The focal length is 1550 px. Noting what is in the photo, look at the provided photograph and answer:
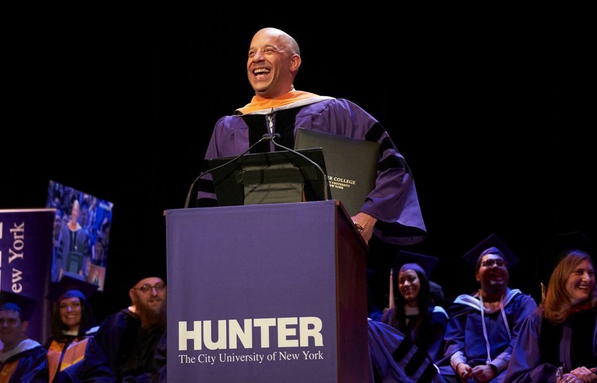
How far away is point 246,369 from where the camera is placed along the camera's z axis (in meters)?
3.91

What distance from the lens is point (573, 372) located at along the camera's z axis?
333 inches

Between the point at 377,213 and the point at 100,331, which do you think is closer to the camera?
the point at 377,213

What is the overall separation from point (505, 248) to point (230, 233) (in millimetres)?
8350

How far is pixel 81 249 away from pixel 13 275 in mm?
2466

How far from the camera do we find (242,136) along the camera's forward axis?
19.6 ft

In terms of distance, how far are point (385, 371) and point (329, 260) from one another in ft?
10.7

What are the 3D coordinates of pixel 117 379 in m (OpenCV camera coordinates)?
(-1.42, 1.47, 12.09)

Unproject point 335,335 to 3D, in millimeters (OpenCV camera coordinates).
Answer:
(92, 361, 3861)

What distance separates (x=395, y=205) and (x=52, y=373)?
796cm

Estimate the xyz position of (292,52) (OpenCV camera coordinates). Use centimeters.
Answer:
(-2, -55, 605)

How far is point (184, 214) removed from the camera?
13.4 ft

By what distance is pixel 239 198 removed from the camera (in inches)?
192

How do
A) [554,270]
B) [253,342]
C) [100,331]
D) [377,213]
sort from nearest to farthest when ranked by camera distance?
[253,342] → [377,213] → [554,270] → [100,331]

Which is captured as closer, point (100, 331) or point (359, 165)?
point (359, 165)

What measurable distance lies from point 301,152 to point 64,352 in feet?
28.8

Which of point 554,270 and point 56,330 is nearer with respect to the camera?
point 554,270

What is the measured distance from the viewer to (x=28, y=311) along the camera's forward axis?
12.9 metres

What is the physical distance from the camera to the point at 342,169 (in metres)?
5.54

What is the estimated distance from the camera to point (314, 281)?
155 inches

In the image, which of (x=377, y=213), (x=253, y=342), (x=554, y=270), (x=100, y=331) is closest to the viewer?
(x=253, y=342)

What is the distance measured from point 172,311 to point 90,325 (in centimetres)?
965

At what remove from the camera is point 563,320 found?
360 inches
